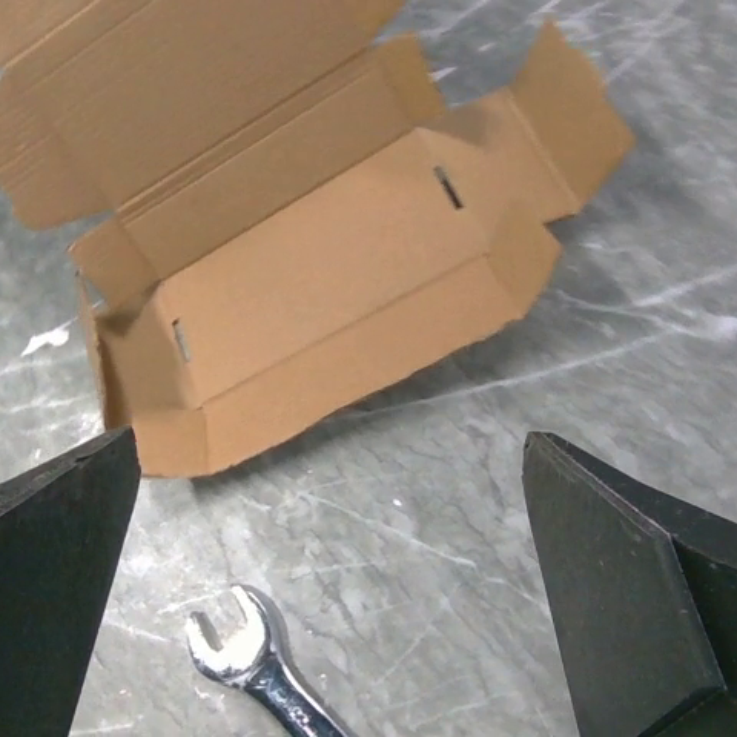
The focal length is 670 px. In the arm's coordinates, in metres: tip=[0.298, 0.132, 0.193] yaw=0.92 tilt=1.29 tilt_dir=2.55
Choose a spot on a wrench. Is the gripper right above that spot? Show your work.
Wrench: pixel (246, 664)
Where the gripper would land: (433, 559)
Offset right in the picture: about -0.089 m
Offset up in the picture: about -0.045 m
Picture right, in the arm's axes = (cos(yaw), sin(yaw)) = (cos(0.92), sin(0.92)) = (0.606, 0.796)
Picture up, in the arm's axes = (-sin(yaw), cos(yaw)) = (-0.796, 0.606)
Move = offset right * picture right + offset up * picture up = -0.089 * (0.606, 0.796) + (-0.045) * (-0.796, 0.606) = (-0.018, -0.098) m
Target = tip + move = (0.298, 0.132) + (-0.018, -0.098) = (0.280, 0.034) m
Distance to move = sqrt((-0.018)^2 + (-0.098)^2) = 0.100 m
Lined up (within 0.02 m)? 0.100 >= 0.02, so no
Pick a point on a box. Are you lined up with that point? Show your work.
Box: pixel (323, 244)
Where the gripper would land: (433, 559)
Offset right in the picture: about -0.051 m
Offset up in the picture: about 0.170 m
Picture right, in the arm's axes = (cos(yaw), sin(yaw)) = (cos(0.92), sin(0.92)) = (0.606, 0.796)
Picture up, in the arm's axes = (-sin(yaw), cos(yaw)) = (-0.796, 0.606)
Move = offset right * picture right + offset up * picture up = -0.051 * (0.606, 0.796) + 0.170 * (-0.796, 0.606) = (-0.166, 0.062) m
Target = tip + move = (0.298, 0.132) + (-0.166, 0.062) = (0.132, 0.194) m
Distance to move = sqrt((-0.166)^2 + 0.062^2) = 0.177 m
Lined up (within 0.02 m)? 0.177 >= 0.02, so no
